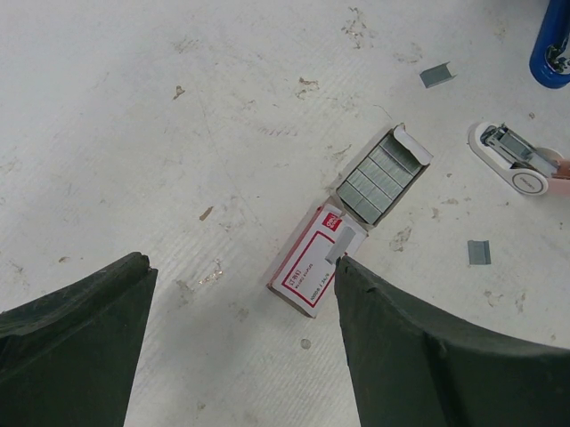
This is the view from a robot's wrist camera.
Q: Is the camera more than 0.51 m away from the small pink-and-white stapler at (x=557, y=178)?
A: No.
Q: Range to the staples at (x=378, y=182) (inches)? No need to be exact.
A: 11 in.
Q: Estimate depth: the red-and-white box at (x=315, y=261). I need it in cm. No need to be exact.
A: 25 cm.
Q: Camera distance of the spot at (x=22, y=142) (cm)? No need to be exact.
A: 25 cm.
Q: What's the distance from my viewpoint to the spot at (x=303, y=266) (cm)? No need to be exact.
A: 24 cm.
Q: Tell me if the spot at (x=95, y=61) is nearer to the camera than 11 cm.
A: No.
